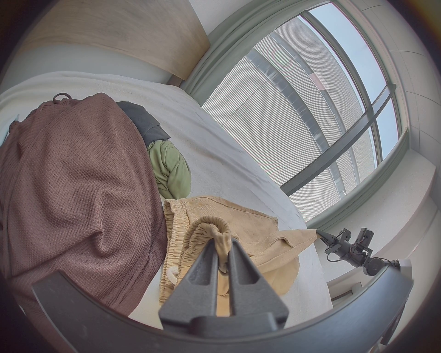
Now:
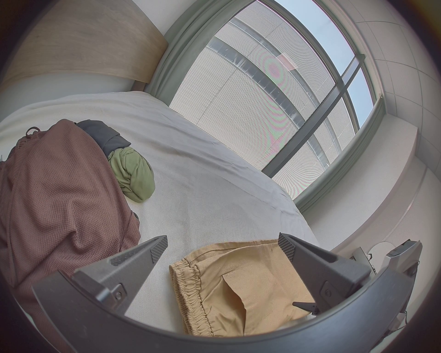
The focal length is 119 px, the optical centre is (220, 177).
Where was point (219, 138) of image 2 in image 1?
[245, 147]
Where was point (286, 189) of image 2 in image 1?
[299, 210]
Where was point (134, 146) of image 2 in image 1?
[172, 141]
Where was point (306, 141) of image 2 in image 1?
[328, 166]
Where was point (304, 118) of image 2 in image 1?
[328, 141]
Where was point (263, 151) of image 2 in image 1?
[285, 168]
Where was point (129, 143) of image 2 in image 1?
[168, 137]
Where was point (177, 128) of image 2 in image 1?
[209, 130]
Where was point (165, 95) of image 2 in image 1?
[200, 95]
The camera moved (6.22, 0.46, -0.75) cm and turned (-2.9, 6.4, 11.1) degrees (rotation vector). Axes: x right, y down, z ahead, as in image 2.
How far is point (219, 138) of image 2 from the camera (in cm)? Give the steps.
Match in image 1: (245, 147)
Lens distortion: small
With the camera's turn undone = (245, 147) rotated by (2.9, -6.4, -11.1) degrees = (225, 138)
Shift in x = 225 - 219 = 6 px, too small to triangulate
Estimated depth ≈ 123.3 cm
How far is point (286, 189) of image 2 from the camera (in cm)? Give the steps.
Match in image 1: (299, 210)
Lens distortion: too large to triangulate
Estimated depth ≈ 159.2 cm
